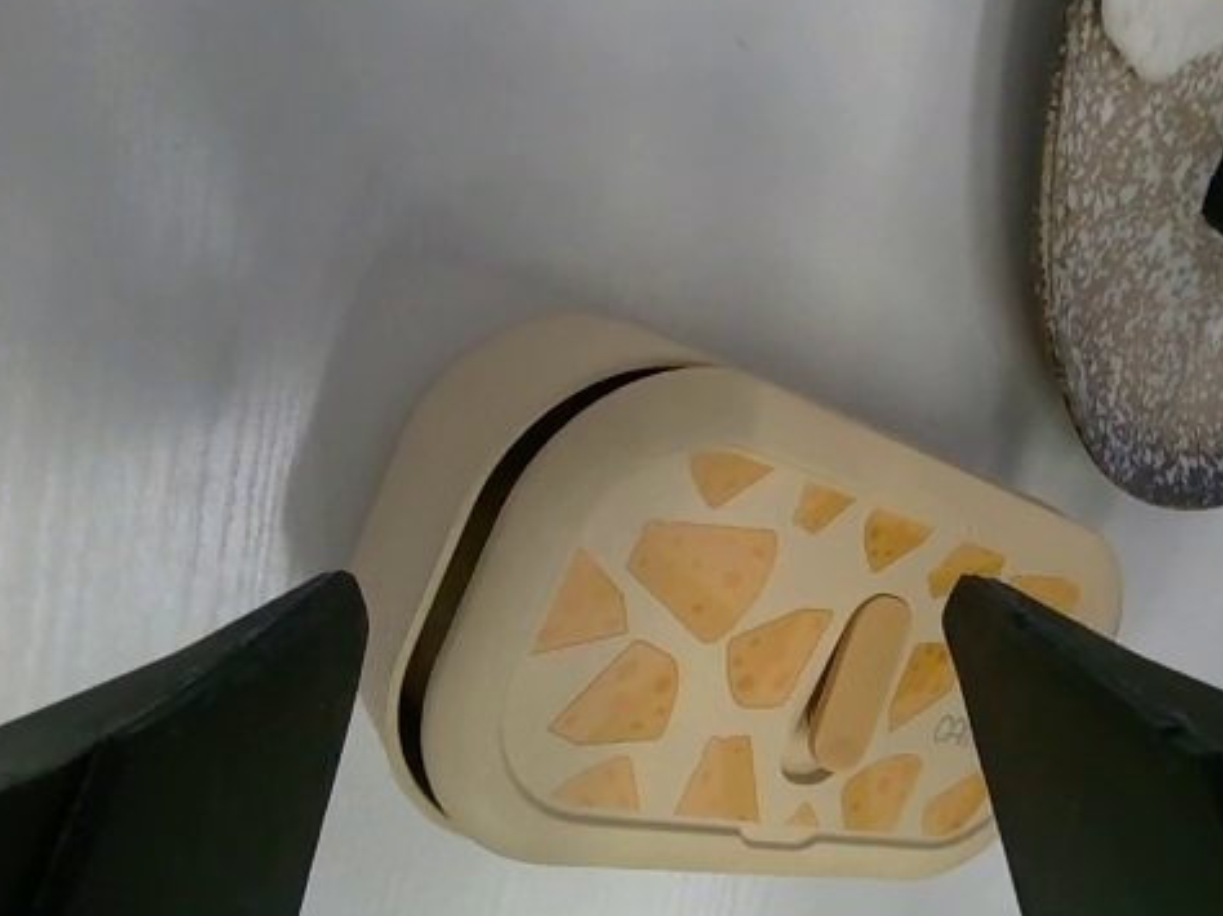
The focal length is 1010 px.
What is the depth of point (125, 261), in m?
0.162
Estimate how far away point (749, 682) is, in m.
0.204
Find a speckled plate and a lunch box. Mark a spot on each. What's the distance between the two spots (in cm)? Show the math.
Speckled plate: pixel (1206, 388), depth ≈ 33.5 cm
Lunch box: pixel (656, 581), depth ≈ 18.2 cm
Offset across the image ≈ 18.8 cm
Depth offset = 33.5 − 18.2 = 15.3 cm
Straight-line distance = √(offset across the image² + depth offset²) = √(18.8² + 15.3²) = 24.2 cm
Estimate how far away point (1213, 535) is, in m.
0.389
